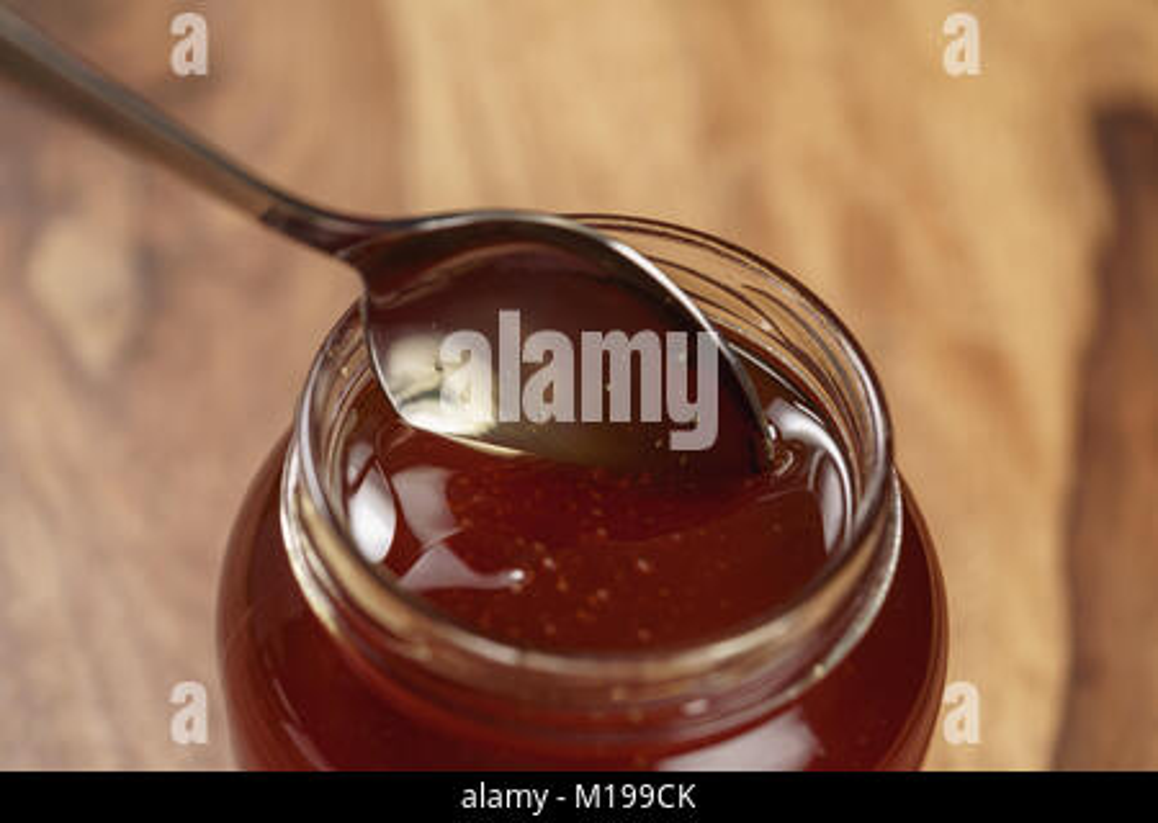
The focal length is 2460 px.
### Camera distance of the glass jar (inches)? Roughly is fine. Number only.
10

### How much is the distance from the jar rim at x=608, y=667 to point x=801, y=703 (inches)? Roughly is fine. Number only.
1

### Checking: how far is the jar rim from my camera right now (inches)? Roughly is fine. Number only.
10

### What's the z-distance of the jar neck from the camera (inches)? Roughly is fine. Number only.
10

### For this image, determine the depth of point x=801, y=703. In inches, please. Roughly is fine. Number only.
10

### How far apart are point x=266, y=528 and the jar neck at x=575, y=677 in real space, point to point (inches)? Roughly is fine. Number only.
2

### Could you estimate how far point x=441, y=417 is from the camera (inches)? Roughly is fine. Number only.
11

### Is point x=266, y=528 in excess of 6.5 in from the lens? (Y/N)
Y

